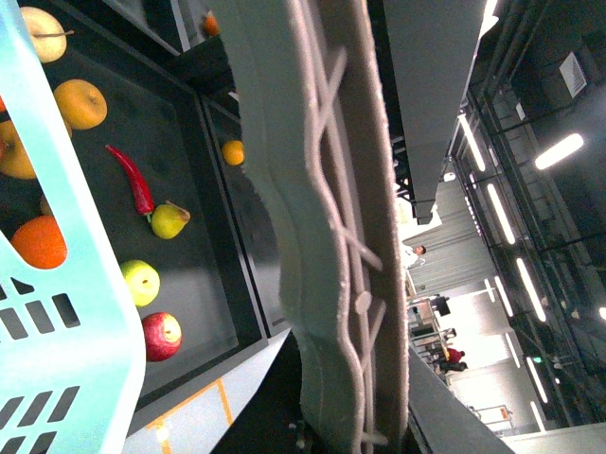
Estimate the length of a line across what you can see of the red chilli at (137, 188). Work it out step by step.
Actual size ≈ 13.7 cm
Edges: (118, 149), (150, 214)
Apparent size = sqrt((150 - 118)^2 + (214 - 149)^2) = 72 px
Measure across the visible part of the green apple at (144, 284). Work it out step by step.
Actual size ≈ 7.3 cm
Edges: (134, 260), (151, 301)
Apparent size = sqrt((151 - 134)^2 + (301 - 260)^2) = 44 px
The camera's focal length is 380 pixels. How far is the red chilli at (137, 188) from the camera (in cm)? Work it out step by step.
Distance = focal length * actual size / apparent size = 380 * 13.7 / 72 = 72.3 cm
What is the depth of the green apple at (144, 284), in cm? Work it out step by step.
Distance = focal length * actual size / apparent size = 380 * 7.3 / 44 = 63.0 cm
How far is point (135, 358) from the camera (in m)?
0.228
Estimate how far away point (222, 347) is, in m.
0.863
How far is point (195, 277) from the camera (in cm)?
86.0
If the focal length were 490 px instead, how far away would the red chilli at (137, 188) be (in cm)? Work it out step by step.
Distance = focal length * actual size / apparent size = 490 * 13.7 / 72 = 93.2 cm
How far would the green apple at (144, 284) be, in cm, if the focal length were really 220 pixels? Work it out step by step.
Distance = focal length * actual size / apparent size = 220 * 7.3 / 44 = 36.5 cm
